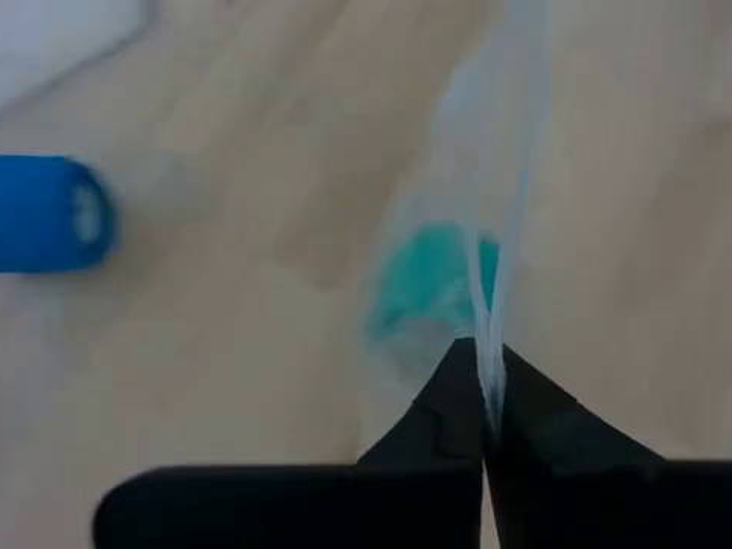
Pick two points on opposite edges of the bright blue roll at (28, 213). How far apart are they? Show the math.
True span ≈ 5.1 cm
Opposite edges: (28, 156), (28, 272)
Span in the image = 272 − 156 = 116 px
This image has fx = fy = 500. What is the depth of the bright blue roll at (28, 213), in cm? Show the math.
Distance from the camera = focal length × true span / span in the image = 500 × 5.1 / 116 = 22.0 cm
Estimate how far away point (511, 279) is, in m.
0.27
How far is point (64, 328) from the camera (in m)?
0.24
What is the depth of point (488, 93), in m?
0.29
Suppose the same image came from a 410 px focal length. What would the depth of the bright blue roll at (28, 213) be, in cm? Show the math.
Distance from the camera = focal length × true span / span in the image = 410 × 5.1 / 116 = 18.0 cm
